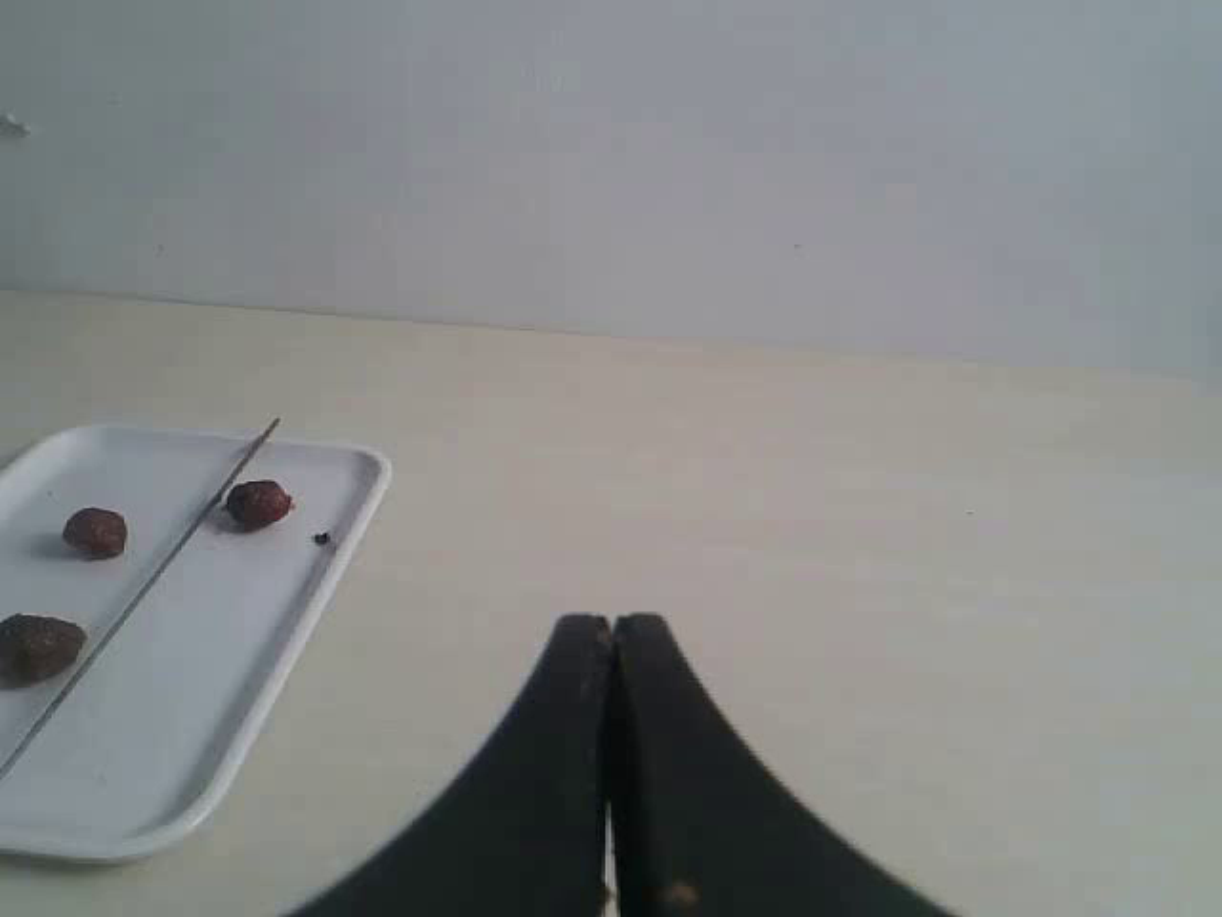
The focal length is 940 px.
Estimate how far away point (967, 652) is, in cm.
42.6
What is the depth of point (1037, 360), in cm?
67.7
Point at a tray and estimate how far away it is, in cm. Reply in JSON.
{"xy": [228, 650], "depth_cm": 39.8}
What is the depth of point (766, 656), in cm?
41.4
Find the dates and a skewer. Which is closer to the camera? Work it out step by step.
Dates: pixel (37, 646), depth ≈ 37.1 cm
Skewer: pixel (149, 585), depth ≈ 43.1 cm
Compare the depths: 37.1 < 43.1
Closer to the camera: dates
